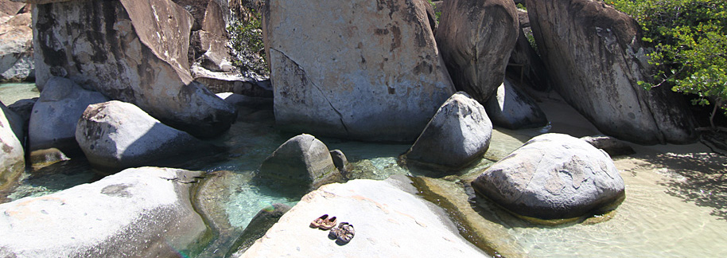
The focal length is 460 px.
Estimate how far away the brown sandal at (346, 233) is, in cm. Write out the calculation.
Edge pixels: (344, 222), (344, 245)
Real span ≈ 15.4 cm
Apparent span = 245 − 222 = 23 px
Distance from the camera = focal length × real span / apparent span = 460 × 15.4 / 23 = 308.0 cm
